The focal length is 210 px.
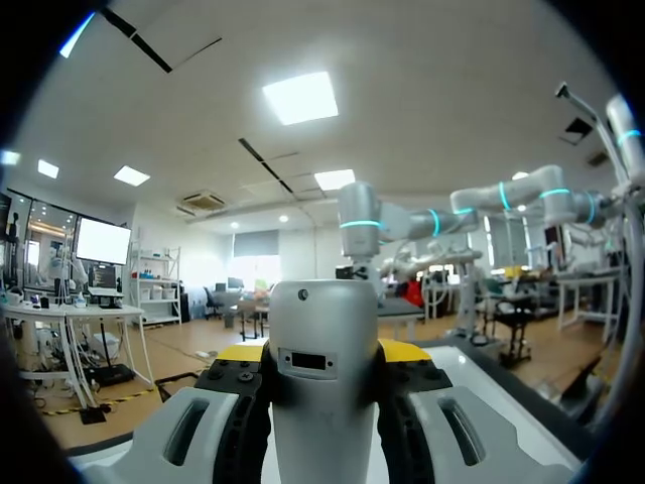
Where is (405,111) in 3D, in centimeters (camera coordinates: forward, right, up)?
(178.5, 81.4, 144.4)

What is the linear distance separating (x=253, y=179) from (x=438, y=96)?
9.473ft

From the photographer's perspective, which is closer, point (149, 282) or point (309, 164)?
point (309, 164)

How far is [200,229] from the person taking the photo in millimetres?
5109

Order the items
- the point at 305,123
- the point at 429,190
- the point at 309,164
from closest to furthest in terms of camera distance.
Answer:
the point at 305,123, the point at 309,164, the point at 429,190

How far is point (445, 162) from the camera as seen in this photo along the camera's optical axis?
2706mm

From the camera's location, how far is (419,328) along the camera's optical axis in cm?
339.2

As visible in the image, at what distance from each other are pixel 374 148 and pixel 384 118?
0.597m

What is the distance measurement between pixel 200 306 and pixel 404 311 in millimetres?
5272

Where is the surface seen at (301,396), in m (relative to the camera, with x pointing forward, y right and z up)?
(0.072, -0.011, -0.060)

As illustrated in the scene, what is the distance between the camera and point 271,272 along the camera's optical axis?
542.1 cm

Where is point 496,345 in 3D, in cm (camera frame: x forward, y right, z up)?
(145.9, 166.7, -94.8)

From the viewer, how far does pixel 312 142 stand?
238.0 cm

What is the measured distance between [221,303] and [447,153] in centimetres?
592.1

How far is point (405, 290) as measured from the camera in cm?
425.3

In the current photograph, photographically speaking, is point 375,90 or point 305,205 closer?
point 375,90

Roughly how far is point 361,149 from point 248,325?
402.9 centimetres

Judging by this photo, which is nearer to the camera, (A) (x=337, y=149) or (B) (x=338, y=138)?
(B) (x=338, y=138)

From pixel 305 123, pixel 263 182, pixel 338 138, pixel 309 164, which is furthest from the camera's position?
pixel 263 182

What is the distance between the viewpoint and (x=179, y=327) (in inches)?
139.01

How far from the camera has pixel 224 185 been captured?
3220 millimetres

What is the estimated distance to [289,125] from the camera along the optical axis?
202.5 centimetres

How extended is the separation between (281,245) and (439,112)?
4701mm
